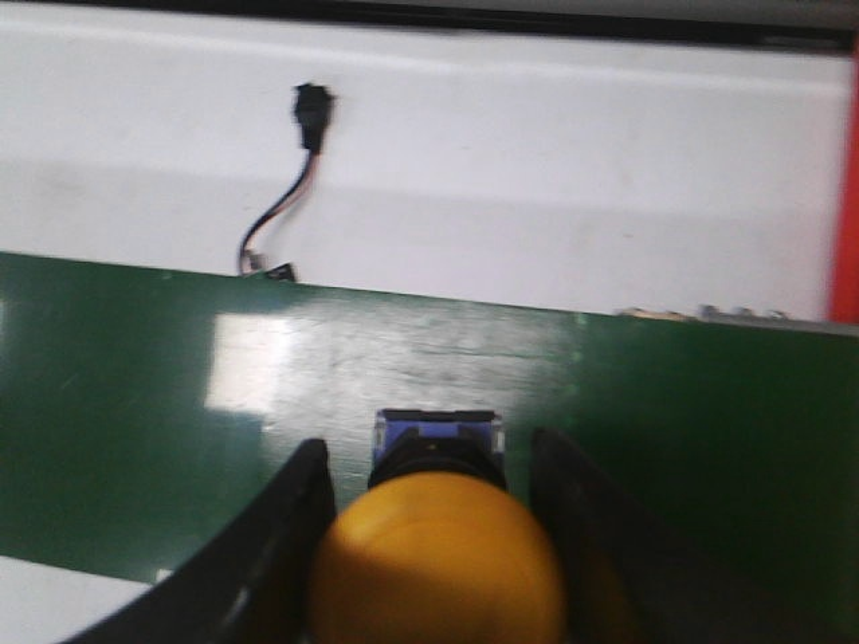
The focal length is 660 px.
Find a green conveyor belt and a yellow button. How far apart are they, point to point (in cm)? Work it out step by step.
Green conveyor belt: pixel (163, 404), depth ≈ 32.2 cm
Yellow button: pixel (436, 565), depth ≈ 7.4 cm
Difference in the image plane ≈ 13.0 cm
Depth difference = 32.2 - 7.4 = 24.8 cm
Straight-line distance = sqrt(difference in the image plane^2 + depth difference^2) = sqrt(13.0^2 + 24.8^2) = 28.0 cm
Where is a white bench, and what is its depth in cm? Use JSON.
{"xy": [537, 161], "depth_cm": 38.5}
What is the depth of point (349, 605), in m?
0.07
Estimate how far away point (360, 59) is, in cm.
41.6
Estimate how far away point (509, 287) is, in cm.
37.4
